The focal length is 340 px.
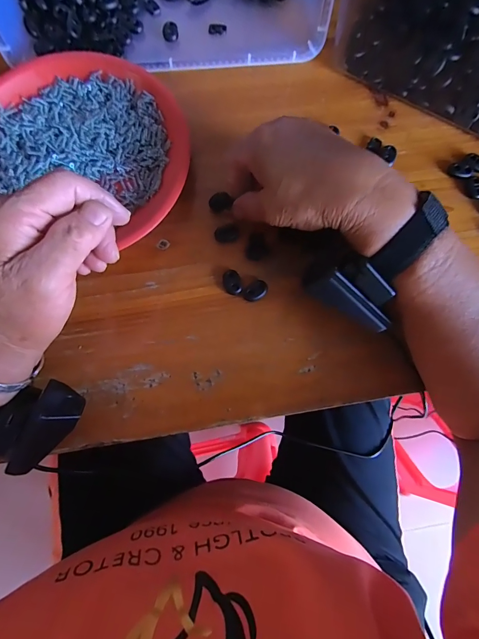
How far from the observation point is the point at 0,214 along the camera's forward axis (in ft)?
0.570

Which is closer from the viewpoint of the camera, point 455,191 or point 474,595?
point 474,595

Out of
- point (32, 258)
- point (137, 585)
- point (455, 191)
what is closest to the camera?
point (32, 258)

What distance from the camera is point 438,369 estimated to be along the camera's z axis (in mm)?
250

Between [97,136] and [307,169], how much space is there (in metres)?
0.203

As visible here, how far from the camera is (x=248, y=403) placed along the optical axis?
28.7 cm

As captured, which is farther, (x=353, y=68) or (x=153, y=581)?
(x=353, y=68)

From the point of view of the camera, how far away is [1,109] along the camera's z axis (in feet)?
1.007

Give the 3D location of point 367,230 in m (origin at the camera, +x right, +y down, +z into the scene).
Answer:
(0.082, -0.057, 0.219)

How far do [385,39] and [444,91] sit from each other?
8.1 centimetres

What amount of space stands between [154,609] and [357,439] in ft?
0.916

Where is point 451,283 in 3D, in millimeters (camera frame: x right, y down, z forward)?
(135, -23, 220)

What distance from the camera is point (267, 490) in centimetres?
39.6

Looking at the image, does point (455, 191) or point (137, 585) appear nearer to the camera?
point (137, 585)

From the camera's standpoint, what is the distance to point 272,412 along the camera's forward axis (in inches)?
11.37

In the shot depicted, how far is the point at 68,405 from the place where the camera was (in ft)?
0.744

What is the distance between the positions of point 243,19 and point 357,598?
1.626 feet

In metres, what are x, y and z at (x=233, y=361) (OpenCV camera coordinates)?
(-0.005, 0.036, 0.291)

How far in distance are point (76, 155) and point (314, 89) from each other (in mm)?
239

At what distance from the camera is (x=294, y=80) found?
0.346 meters

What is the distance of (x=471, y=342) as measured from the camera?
0.223m

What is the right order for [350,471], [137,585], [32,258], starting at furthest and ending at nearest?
1. [350,471]
2. [137,585]
3. [32,258]

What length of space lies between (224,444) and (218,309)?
25.76 inches
